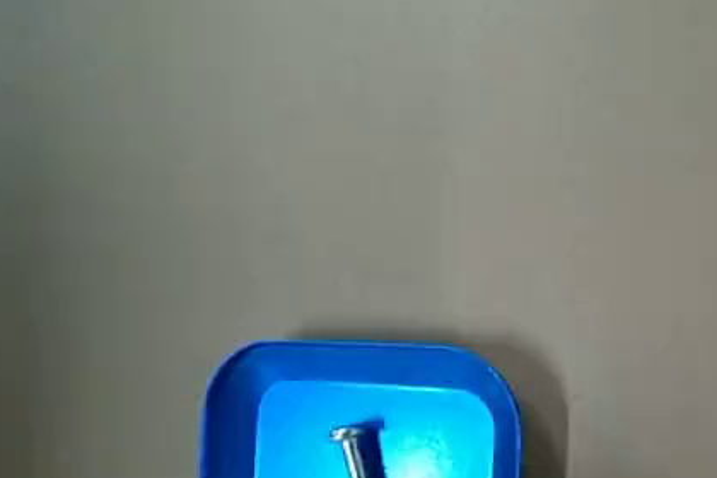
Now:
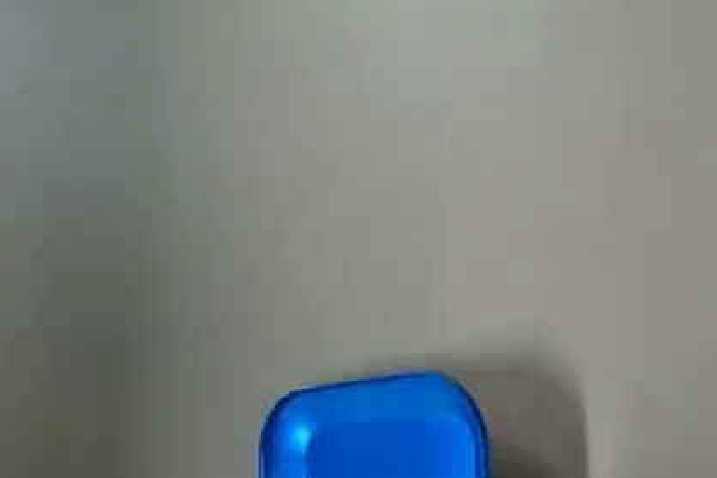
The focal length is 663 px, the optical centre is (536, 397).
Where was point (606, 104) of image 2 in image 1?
out of view
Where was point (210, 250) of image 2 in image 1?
[131, 145]
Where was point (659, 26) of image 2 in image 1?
out of view
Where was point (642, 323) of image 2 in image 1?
[602, 223]
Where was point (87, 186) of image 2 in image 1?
out of view
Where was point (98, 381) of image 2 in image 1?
[9, 293]
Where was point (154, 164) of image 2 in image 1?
[64, 46]
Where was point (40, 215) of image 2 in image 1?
out of view
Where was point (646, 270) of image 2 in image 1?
[607, 164]
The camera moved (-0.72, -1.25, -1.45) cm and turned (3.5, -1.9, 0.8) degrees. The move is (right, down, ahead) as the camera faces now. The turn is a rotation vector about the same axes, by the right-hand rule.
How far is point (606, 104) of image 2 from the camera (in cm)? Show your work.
Same point in image 1: out of view, so can't triangulate
Estimated depth: about 17.7 cm
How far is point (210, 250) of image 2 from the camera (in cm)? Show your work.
Same point in image 1: (131, 145)
Lens distortion: small
Without the rotation = (131, 145) rotated by (-3.5, 1.9, -0.8) degrees = (165, 200)
Disparity in y = 200 - 250 = -50 px
Pixels from centre = 200 - 397 = -197 px
Depth = (focal length * move down - pixels from centre * move ahead) / disparity = (663 * (-1.25) - (-197) * (-1.45)) / (-50) = (-828.75 - 285.65) / (-50) = -1114.4 / (-50) = 22.3 cm
